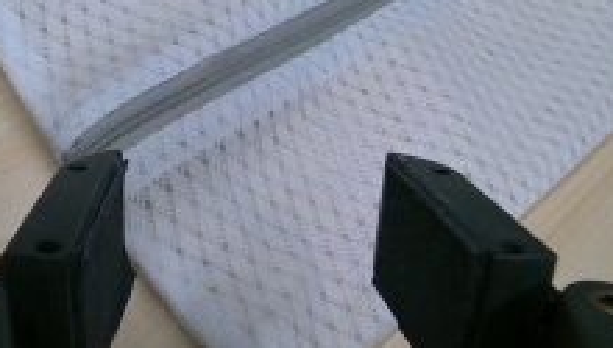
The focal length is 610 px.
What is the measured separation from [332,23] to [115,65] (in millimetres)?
72

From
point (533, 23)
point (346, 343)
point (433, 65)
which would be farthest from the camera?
point (533, 23)

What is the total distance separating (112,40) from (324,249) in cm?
8.3

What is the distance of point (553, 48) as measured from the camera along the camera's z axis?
0.731 feet

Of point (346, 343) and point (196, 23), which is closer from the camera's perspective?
point (346, 343)

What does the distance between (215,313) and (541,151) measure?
115mm

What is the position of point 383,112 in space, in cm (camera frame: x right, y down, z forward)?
(2.2, -1.8, 18.5)

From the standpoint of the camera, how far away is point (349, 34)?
196mm

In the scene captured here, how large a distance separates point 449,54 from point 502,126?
2.9 centimetres

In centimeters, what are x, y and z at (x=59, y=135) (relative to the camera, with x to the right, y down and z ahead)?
(-6.2, -1.0, 14.6)

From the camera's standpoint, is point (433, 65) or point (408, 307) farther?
point (433, 65)

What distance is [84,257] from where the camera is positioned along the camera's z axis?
0.074 meters

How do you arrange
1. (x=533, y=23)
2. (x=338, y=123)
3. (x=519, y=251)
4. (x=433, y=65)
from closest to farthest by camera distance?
(x=519, y=251), (x=338, y=123), (x=433, y=65), (x=533, y=23)

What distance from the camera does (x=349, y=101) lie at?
0.600 feet

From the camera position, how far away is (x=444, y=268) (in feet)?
0.288

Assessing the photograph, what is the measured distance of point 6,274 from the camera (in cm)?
7.0

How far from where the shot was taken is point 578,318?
0.074m

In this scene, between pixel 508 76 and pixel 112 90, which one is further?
pixel 508 76

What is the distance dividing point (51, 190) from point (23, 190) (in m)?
0.063

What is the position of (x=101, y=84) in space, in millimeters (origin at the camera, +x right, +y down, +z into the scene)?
(-55, -24, 156)

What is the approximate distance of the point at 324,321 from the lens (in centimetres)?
14.6

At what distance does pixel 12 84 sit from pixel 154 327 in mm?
75

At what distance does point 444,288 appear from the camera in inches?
3.46
